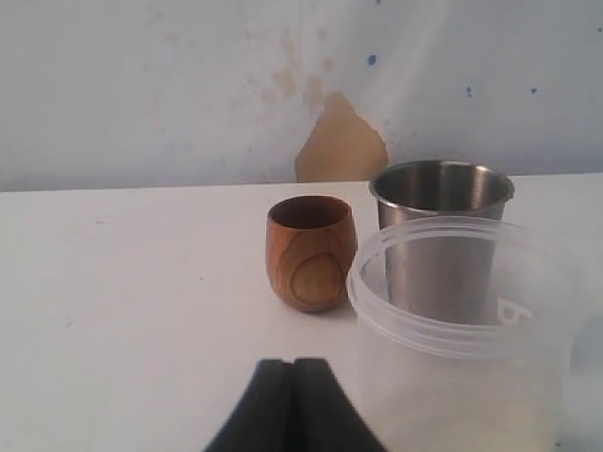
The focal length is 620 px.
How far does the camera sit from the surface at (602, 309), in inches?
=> 18.6
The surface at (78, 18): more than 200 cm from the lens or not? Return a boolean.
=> False
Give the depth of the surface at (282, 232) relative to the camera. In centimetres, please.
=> 44.8
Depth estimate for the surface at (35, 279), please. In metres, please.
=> 0.549
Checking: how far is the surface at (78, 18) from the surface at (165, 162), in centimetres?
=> 18.7
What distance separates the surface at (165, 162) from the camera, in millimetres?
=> 758
